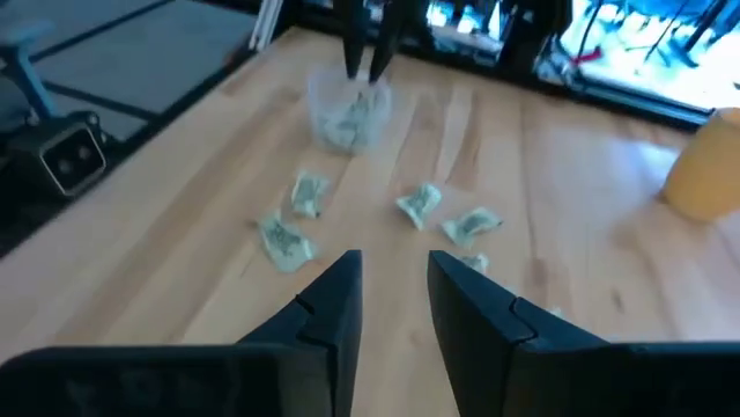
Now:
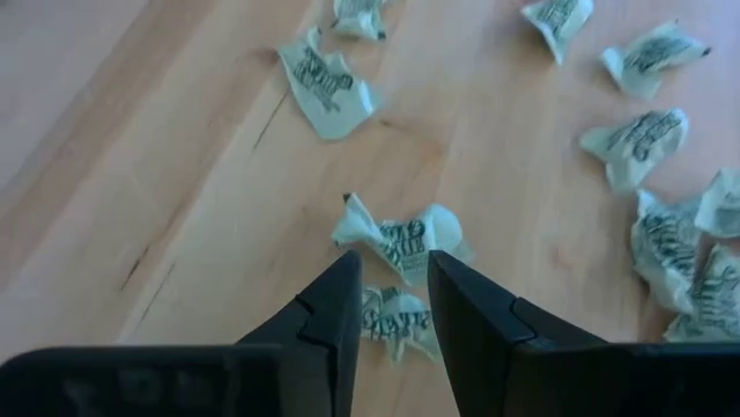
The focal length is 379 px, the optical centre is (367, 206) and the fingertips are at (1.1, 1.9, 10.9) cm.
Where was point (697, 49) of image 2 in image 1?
[494, 222]
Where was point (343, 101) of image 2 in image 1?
[294, 250]
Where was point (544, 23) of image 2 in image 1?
[410, 207]
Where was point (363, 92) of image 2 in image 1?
[306, 245]
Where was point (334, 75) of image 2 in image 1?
[289, 236]
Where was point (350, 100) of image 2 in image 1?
[298, 250]
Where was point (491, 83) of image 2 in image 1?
[380, 241]
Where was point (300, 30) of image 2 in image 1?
[270, 209]
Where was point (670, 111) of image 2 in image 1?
[475, 256]
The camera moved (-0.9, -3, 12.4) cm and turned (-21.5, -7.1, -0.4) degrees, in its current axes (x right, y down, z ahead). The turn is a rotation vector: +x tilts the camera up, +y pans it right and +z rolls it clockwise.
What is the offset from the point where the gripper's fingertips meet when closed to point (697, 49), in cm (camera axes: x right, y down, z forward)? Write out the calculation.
In image 1: (494, 222)
Lens distortion: small
Without the rotation = (494, 222) rotated by (21.5, 7.1, 0.4) degrees = (559, 73)
Parallax in x = 559 - 697 = -138 px
Pixels from centre = 559 - 367 = 192 px
Depth = (focal length * move right - pixels from centre * move ahead) / parallax = (379 * (-0.9) - 192 * 12.4) / (-138) = (-341.1 - 2380.8) / (-138) = -2721.9 / (-138) = 19.7 cm
Right of the camera ≈ 17.4 cm
Down from the camera ≈ -8.2 cm
Offset = (right, down, depth) - fingertips = (17.4, -8.2, 19.7) - (1.1, 1.9, 10.9) = (16.3, -10.1, 8.8) cm
Between the fingers? no
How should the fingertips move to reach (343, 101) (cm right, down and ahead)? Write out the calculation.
In image 1: (294, 250)
Lens distortion: small
Without the rotation = (294, 250) rotated by (21.5, 7.1, 0.4) degrees = (341, 105)
Parallax in y = 105 - 101 = 4 px, too small to triangulate
Depth by eye ≈ 16.2 cm
Right of the camera = (x - centre x) * depth / focal length = (343 - 367) * 16.2 / 379 = -1.0 cm
Down from the camera = (y - centre y) * depth / focal length = (101 - 206) * 16.2 / 379 = -4.5 cm
Offset = (right, down, depth) - fingertips = (-1.0, -4.5, 16.2) - (1.1, 1.9, 10.9) = (-2.1, -6.4, 5.3) cm
Between the fingers? no
